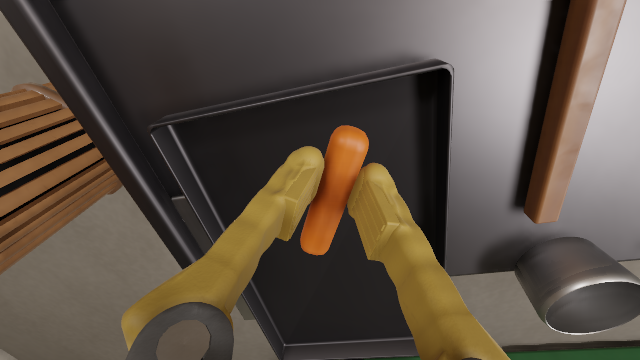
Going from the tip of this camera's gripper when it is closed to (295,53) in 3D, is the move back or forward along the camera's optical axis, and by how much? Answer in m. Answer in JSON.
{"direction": "forward", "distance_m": 0.157}

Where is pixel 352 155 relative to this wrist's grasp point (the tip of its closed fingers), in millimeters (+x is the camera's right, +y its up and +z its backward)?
(6, 11, 18)

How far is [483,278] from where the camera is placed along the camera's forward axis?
1.649m

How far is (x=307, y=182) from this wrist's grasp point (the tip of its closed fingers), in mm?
31

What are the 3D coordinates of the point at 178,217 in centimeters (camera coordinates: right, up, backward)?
(-21.9, -5.8, -41.1)

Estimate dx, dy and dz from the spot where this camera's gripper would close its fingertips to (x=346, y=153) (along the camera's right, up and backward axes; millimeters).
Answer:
(3, 12, 18)

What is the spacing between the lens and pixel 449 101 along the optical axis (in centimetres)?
27.1

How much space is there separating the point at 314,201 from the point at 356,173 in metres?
0.027

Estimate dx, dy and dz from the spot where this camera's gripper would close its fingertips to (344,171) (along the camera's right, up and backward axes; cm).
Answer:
(0.3, 0.4, 1.3)

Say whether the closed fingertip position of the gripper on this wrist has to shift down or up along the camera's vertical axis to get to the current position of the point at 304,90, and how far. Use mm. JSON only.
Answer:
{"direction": "up", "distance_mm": 96}

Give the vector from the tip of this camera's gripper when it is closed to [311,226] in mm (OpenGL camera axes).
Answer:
(-13, -25, -8)

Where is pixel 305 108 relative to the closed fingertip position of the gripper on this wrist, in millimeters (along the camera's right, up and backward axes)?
(-26, 86, -183)

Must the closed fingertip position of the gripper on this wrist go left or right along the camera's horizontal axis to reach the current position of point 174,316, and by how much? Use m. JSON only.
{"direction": "left", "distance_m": 0.038}

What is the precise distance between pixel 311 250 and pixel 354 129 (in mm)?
73

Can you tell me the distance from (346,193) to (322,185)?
0.012 meters

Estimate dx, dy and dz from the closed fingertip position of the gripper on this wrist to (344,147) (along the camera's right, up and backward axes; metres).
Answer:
(0.002, 0.014, 0.019)

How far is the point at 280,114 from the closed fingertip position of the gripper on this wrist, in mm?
213

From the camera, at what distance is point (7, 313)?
219.5cm

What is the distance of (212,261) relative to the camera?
0.225 feet

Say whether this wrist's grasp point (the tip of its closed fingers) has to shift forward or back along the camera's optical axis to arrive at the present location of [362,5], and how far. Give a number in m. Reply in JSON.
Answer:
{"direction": "forward", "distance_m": 0.130}
